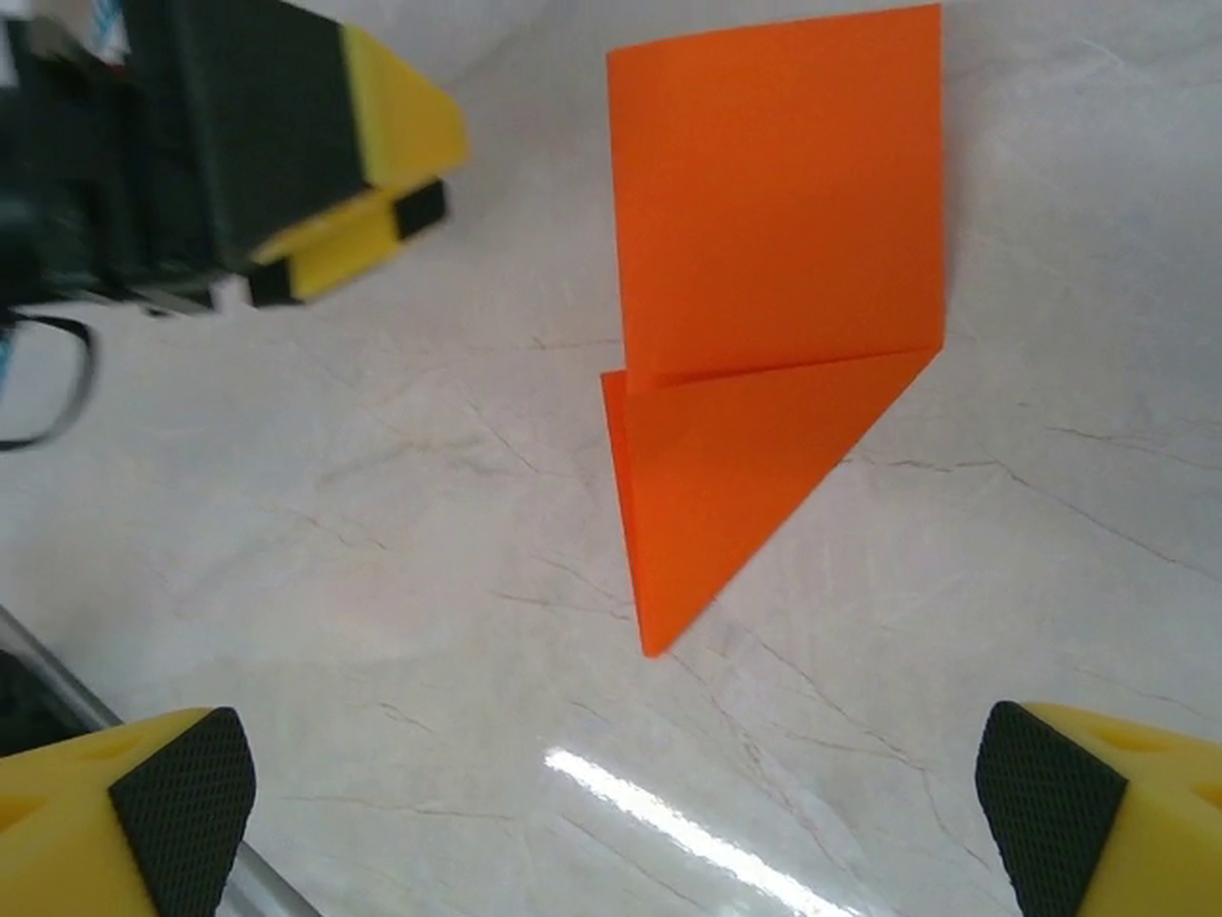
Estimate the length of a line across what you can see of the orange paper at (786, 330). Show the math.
Real span: about 9.4 cm
Endpoints: (625, 330), (942, 330)
Span in the image = 942 - 625 = 317 px
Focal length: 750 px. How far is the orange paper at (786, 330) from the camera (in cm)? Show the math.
Depth = focal length * real span / span in the image = 750 * 9.4 / 317 = 22.2 cm
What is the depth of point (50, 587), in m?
0.49
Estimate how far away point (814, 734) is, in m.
0.22
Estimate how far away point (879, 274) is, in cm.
22.2
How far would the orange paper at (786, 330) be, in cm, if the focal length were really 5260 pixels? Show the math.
Depth = focal length * real span / span in the image = 5260 * 9.4 / 317 = 156.0 cm
